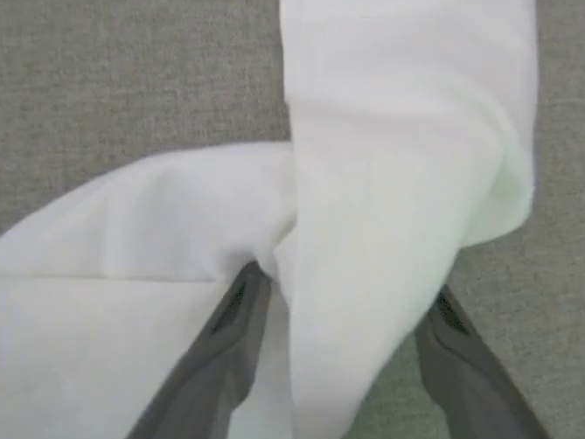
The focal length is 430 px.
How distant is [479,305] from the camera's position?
0.418 feet

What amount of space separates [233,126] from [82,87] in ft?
0.146

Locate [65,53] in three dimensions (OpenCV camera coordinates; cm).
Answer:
(-6.7, -4.9, 13.3)

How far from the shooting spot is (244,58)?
5.41 inches

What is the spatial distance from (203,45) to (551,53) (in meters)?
0.125

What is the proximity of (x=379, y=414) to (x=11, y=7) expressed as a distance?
0.531 feet

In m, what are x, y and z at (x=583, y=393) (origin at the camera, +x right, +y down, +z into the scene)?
(0.089, 0.054, 0.122)

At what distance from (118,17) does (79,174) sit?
0.053 meters

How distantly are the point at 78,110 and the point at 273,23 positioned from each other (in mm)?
65

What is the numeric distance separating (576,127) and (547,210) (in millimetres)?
36

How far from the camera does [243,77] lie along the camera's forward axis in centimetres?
13.5

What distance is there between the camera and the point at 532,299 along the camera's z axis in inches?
5.08

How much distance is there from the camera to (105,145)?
0.413 ft

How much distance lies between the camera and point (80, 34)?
0.444 ft

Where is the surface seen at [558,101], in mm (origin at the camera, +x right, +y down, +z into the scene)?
(96, -43, 147)

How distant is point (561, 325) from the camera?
0.418ft

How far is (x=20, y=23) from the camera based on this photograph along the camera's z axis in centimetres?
13.5

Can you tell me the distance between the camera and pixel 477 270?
130mm
